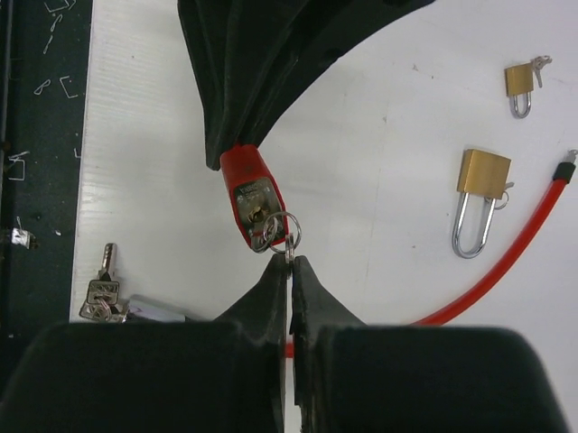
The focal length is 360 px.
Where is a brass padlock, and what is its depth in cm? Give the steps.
Position in the image: (484, 169)
Opposite edges: (469, 258), (491, 154)
Size in the image = √((491 − 469)² + (258 − 154)²) = 106 px
Real size ≈ 11.3 cm
Depth = focal length × real size ÷ size in the image = 360 × 11.3 ÷ 106 = 38.4 cm
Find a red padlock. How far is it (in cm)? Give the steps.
Position in the image: (256, 198)
Opposite edges: (231, 204), (277, 187)
Size in the image = √((277 − 231)² + (204 − 187)²) = 49 px
Real size ≈ 1.8 cm
Depth = focal length × real size ÷ size in the image = 360 × 1.8 ÷ 49 = 13.2 cm
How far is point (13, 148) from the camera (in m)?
0.221
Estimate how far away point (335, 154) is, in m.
0.304
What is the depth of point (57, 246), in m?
0.237
